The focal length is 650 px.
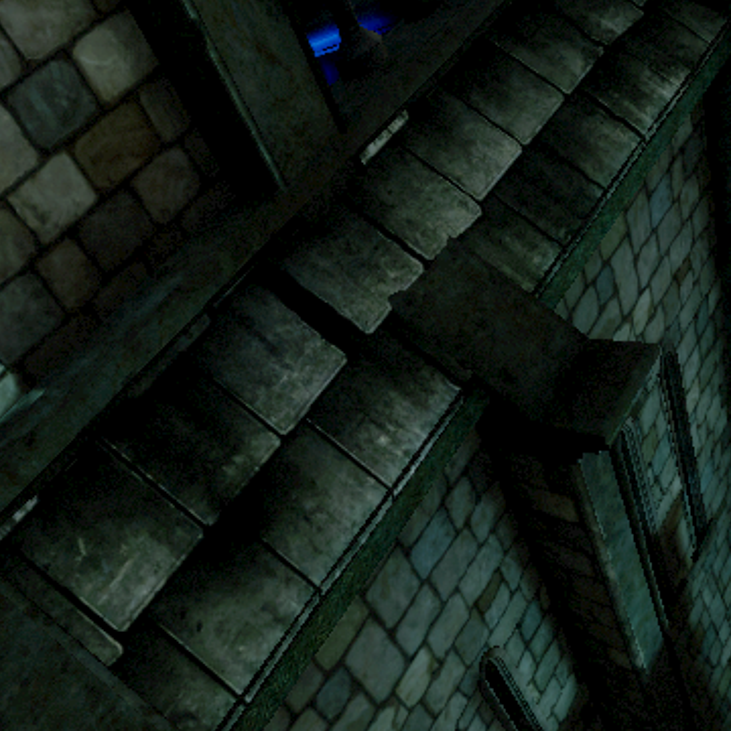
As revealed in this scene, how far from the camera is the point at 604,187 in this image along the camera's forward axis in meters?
4.76

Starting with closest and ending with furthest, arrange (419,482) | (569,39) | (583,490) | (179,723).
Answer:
(179,723) → (419,482) → (583,490) → (569,39)

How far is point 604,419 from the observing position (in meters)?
3.67

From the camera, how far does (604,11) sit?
18.0 ft

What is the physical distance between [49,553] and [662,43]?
5.62m

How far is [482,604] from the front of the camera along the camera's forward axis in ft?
15.6

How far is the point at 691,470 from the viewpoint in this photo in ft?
25.4

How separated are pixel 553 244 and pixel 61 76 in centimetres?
302

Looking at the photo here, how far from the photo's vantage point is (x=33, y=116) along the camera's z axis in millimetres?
3037

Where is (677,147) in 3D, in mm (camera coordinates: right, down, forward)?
(2534, -1790, 6155)

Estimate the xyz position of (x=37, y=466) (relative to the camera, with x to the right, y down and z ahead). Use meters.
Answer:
(-1.51, 0.46, 2.75)

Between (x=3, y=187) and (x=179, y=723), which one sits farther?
(x=3, y=187)

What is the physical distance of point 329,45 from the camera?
7.10 meters

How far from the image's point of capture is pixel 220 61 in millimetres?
3296

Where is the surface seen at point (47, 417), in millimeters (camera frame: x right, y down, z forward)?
(-1477, 244, 2799)

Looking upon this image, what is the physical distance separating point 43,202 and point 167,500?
1612mm

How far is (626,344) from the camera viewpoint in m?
4.03

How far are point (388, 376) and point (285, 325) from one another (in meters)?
0.64

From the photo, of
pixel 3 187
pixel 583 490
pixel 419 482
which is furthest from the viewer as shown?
pixel 583 490

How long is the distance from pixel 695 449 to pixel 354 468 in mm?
5581

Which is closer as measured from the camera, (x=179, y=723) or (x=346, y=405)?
(x=179, y=723)

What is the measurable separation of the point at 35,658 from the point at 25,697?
0.16m

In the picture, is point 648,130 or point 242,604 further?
point 648,130
